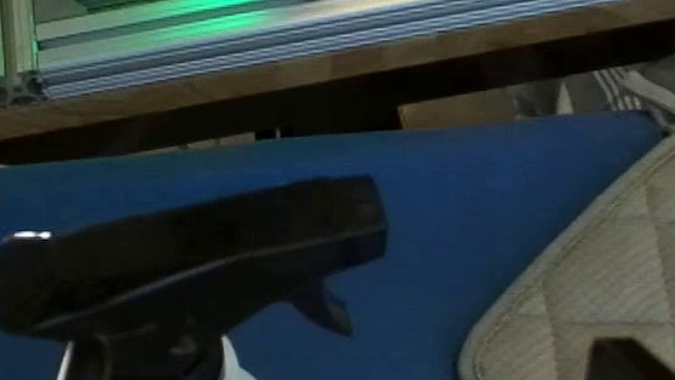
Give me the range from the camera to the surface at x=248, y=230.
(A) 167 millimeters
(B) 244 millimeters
A
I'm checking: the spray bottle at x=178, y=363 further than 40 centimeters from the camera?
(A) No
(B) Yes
A
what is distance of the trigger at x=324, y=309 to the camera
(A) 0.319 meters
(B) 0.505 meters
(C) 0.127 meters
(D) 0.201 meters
D
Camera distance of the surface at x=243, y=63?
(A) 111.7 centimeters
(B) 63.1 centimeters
B
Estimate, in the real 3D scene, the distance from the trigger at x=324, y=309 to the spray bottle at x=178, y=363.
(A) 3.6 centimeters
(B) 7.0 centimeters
A
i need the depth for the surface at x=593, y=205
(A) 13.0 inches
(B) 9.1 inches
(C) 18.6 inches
C
